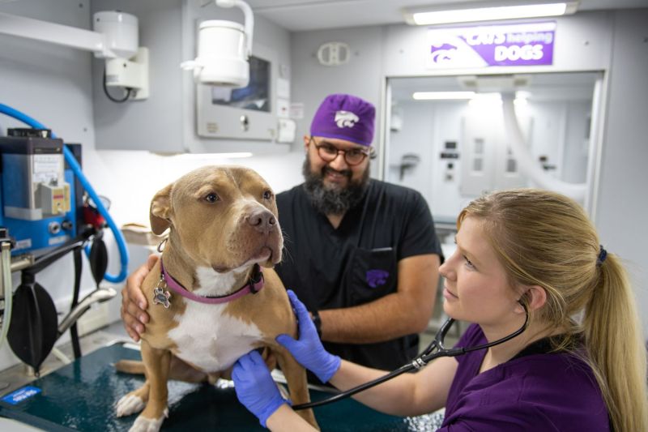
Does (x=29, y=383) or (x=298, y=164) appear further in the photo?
(x=298, y=164)

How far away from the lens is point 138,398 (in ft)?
4.10

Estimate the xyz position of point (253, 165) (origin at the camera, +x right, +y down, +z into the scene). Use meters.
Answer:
(-0.39, -0.28, 2.77)

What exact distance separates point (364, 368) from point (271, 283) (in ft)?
1.27

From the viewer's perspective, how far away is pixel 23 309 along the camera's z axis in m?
1.48

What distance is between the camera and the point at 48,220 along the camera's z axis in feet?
5.11

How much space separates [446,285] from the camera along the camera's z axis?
102 cm

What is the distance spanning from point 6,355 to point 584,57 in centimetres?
257

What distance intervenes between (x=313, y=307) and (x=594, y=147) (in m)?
1.58

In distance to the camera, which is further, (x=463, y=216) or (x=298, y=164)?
(x=298, y=164)

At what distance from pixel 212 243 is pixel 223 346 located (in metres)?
0.29

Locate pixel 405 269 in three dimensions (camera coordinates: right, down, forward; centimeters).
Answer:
(27, 17, 163)

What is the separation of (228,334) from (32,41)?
51.0 inches

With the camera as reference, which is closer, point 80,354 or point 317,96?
point 80,354

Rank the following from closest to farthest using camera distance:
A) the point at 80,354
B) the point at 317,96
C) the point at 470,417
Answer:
the point at 470,417 < the point at 80,354 < the point at 317,96

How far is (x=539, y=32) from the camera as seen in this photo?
2.21m

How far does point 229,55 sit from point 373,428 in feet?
4.19

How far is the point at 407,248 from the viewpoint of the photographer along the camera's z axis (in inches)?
64.5

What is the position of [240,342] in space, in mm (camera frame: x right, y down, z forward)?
(-187, 284, 1118)

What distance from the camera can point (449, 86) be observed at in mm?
4887

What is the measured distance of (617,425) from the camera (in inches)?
35.6

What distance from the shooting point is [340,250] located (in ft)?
5.47

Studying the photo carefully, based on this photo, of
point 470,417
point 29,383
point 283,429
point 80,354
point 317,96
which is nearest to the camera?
point 470,417
